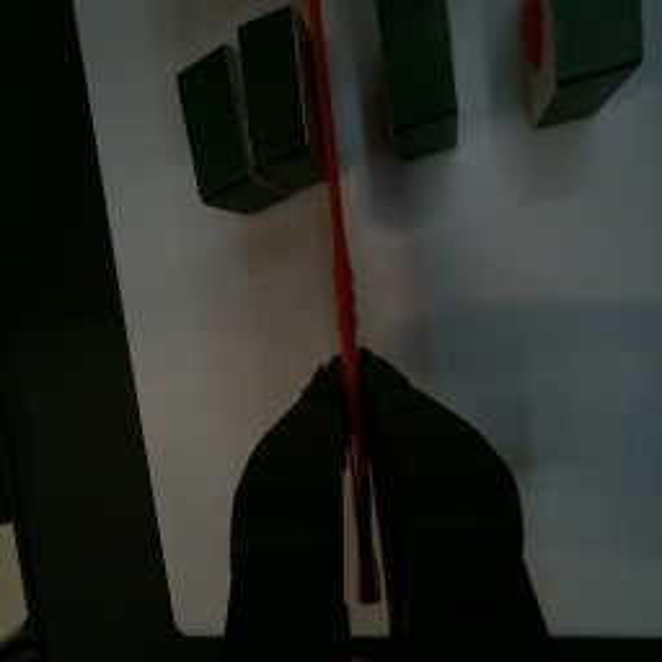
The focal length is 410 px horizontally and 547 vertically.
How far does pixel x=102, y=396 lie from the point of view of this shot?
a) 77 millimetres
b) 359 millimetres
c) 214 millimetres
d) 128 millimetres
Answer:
c
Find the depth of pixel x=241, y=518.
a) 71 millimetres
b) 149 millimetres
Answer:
a
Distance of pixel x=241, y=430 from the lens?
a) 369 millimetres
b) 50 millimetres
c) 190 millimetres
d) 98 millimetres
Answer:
c
